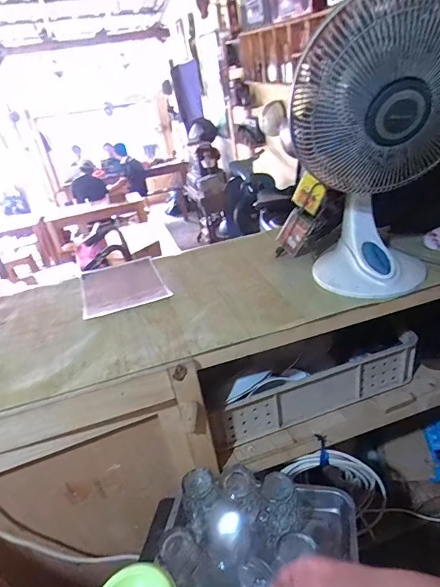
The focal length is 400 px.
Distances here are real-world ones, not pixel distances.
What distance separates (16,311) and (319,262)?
0.793 metres

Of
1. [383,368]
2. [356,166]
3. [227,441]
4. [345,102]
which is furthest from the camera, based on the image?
[383,368]

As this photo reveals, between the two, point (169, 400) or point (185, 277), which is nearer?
point (169, 400)

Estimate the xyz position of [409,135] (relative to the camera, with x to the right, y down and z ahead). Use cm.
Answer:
(35.2, -28.9, 75.4)

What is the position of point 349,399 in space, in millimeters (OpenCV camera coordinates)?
(345, 284, 1026)

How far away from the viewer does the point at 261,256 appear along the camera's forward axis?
1.134 m

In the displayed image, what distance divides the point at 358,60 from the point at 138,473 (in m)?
0.924

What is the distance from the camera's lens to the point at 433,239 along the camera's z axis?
1052 mm

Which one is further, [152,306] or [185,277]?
[185,277]

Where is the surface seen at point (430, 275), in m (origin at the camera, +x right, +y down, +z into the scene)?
(0.496, -0.039, 0.928)

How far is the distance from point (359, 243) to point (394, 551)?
1029 millimetres

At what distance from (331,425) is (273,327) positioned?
1.190ft

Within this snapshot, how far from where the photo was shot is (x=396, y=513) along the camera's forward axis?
1.255 m

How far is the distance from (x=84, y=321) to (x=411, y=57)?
0.845 meters

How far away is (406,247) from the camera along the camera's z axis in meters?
1.047

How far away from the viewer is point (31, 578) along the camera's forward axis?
2.857 feet

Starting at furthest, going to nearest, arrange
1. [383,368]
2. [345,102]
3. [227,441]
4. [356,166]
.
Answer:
[383,368] > [227,441] > [356,166] > [345,102]

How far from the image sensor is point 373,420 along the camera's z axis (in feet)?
3.375

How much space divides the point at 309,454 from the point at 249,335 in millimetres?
411

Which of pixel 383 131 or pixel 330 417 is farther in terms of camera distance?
pixel 330 417

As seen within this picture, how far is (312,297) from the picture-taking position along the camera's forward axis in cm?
89.3

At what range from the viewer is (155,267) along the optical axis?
120.2 centimetres

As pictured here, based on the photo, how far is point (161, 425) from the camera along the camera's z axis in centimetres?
84.7
